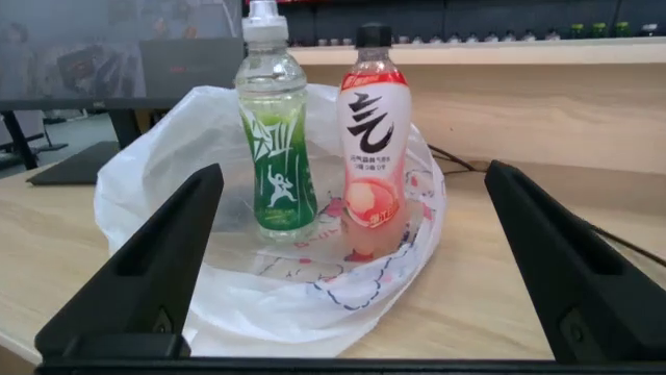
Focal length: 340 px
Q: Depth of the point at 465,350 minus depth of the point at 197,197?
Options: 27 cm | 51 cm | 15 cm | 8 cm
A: 15 cm
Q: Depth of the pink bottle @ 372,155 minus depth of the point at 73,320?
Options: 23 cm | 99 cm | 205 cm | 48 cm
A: 23 cm
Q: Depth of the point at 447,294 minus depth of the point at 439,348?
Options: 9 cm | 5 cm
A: 5 cm
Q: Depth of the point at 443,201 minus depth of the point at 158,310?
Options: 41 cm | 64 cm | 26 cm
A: 26 cm
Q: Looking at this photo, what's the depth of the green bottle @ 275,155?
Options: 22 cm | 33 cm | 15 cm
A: 33 cm
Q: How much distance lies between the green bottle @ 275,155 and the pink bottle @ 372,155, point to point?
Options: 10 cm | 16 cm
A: 10 cm
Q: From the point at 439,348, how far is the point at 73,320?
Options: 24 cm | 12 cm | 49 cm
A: 24 cm
